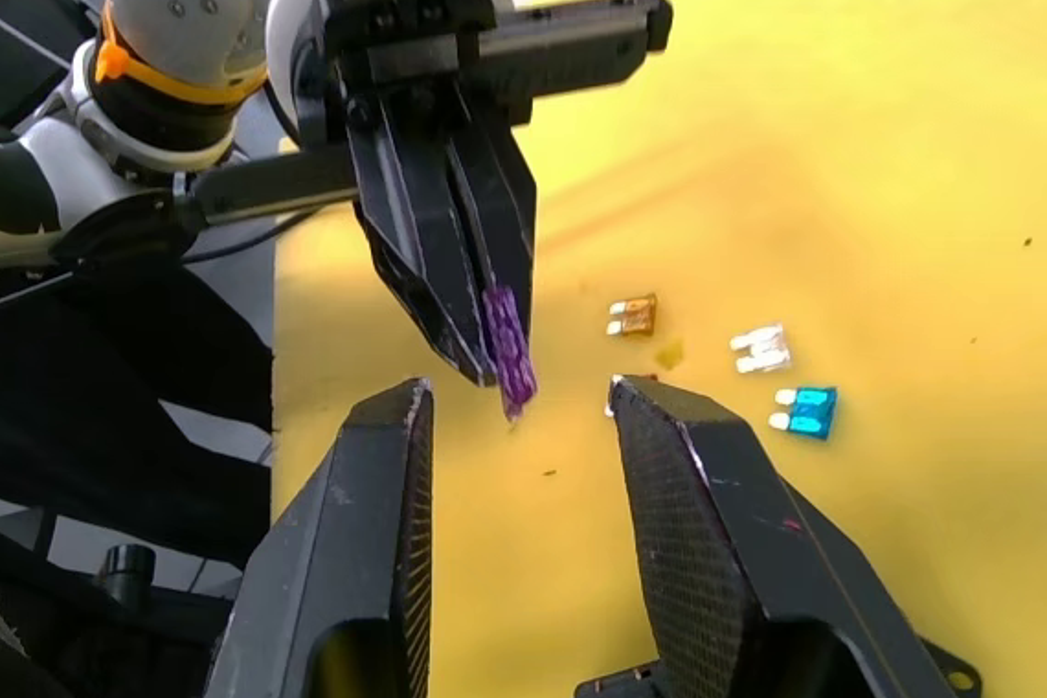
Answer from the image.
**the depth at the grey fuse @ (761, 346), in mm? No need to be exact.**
254

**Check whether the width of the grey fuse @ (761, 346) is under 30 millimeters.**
Yes.

